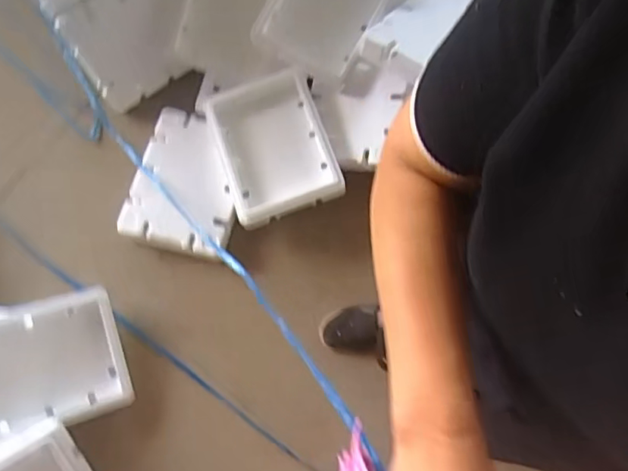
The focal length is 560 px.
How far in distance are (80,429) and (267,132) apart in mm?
795

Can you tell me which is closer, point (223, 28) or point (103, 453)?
point (103, 453)

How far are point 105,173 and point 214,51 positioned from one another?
42.0cm

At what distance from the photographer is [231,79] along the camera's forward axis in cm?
148.2

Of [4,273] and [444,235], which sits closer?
[444,235]

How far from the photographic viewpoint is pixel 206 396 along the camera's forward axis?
4.259 ft

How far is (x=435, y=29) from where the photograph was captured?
1307mm

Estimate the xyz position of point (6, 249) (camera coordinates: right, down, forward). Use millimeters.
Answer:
(-777, 34, 1399)

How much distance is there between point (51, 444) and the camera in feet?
3.727

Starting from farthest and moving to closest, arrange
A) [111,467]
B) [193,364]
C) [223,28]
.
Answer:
1. [223,28]
2. [193,364]
3. [111,467]

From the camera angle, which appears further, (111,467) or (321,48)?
(321,48)

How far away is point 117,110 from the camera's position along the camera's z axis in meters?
1.479

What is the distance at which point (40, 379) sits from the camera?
4.001ft

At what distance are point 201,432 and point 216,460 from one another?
7.0 centimetres

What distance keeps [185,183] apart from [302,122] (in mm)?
329

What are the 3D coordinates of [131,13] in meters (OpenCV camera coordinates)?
(-0.471, -0.574, 1.421)

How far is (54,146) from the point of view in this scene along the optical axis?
4.737 feet

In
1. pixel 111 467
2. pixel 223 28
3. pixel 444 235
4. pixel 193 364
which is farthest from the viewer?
pixel 223 28

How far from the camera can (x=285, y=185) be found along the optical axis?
4.331 ft

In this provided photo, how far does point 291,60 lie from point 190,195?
420 mm

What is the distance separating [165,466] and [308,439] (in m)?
0.324

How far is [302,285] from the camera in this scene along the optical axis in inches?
54.83

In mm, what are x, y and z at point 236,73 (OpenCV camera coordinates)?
(-207, -432, 1474)
